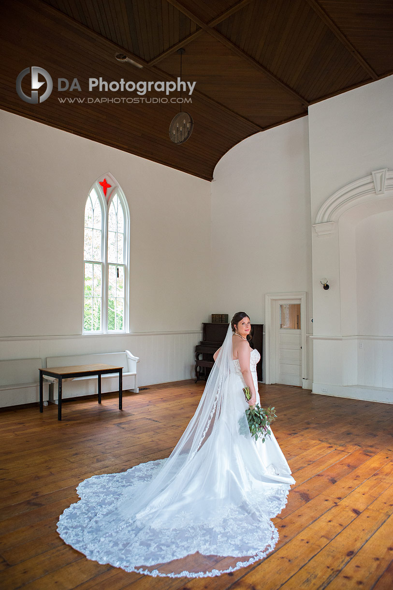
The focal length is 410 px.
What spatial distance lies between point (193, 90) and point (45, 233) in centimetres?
386

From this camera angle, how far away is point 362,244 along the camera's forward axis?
27.4ft

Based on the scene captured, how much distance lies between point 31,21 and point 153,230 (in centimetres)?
462

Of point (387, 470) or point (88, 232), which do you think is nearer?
point (387, 470)

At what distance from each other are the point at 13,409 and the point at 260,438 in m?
4.65

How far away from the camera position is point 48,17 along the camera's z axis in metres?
5.64

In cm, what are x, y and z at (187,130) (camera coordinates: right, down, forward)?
(-14, -245, 608)

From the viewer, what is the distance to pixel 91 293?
8281mm

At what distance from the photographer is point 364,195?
759 cm

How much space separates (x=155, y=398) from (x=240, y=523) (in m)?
4.97

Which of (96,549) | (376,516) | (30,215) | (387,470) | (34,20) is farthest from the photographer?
(30,215)

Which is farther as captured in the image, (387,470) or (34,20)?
(34,20)

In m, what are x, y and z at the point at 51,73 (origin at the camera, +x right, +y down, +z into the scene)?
(-2.38, -3.65, 6.73)

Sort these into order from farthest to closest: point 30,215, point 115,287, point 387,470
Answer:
1. point 115,287
2. point 30,215
3. point 387,470

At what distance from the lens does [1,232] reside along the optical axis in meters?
6.99

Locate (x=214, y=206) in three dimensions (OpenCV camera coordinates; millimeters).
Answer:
(473, -2344, 10812)

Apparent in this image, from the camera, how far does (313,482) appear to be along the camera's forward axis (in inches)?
153

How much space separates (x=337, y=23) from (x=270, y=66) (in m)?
1.32

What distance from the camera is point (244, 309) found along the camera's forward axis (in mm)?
10039

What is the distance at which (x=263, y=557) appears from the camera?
2619 mm

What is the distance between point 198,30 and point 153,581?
6.59m

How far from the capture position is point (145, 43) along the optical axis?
6258 mm

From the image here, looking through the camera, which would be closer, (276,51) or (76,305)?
(276,51)
